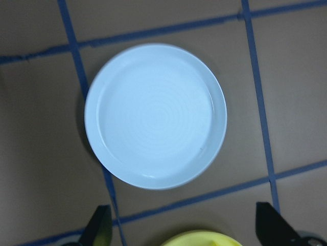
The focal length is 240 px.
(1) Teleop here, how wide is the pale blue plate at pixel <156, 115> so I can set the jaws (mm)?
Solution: 196 mm.
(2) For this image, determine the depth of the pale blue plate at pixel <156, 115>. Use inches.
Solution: 12.8 in.
